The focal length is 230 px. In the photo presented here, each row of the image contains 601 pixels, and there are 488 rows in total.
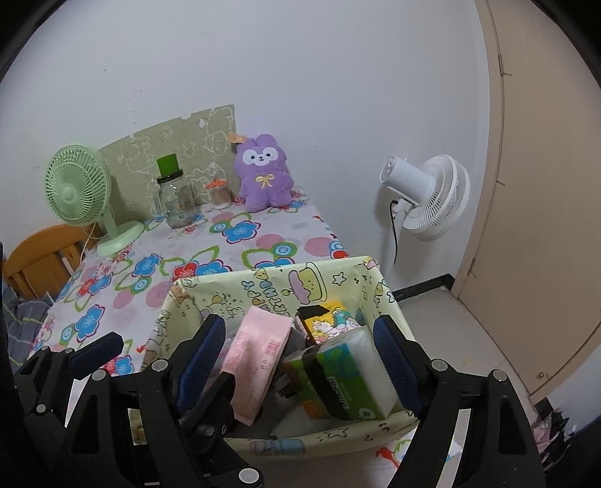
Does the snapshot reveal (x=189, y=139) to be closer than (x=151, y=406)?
No

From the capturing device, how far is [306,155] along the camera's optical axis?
661 millimetres

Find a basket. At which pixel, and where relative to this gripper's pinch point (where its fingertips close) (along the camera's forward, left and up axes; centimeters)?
[327,437], offset (-3.7, -1.4, -5.7)

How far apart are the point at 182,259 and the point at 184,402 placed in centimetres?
41.5

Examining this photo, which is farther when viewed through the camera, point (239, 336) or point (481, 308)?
point (481, 308)

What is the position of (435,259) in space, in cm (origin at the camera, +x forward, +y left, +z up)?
(107.4, -72.7, -1.2)

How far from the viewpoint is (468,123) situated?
0.664 meters

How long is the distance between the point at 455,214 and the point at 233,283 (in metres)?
0.588

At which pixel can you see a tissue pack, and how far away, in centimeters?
(353,379), 11.1 centimeters

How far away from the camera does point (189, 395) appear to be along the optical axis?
0.065 meters

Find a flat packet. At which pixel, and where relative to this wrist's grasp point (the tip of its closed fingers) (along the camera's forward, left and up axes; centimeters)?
(259,353), offset (3.6, 3.1, -3.7)

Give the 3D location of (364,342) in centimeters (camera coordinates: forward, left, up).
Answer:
(11.5, -3.5, -4.5)

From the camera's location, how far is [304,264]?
0.213m

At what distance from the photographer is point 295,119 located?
59.2 centimetres

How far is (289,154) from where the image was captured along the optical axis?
64.9cm

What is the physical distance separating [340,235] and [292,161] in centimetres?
33.5

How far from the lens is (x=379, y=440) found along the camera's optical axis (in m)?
0.092

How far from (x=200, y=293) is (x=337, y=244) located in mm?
272

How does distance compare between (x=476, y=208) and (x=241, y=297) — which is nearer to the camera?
(x=241, y=297)

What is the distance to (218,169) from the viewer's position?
0.625m

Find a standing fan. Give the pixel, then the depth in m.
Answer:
(428, 195), 0.590 m

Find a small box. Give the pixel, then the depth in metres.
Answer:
(331, 319), 0.204 metres

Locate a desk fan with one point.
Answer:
(79, 192)
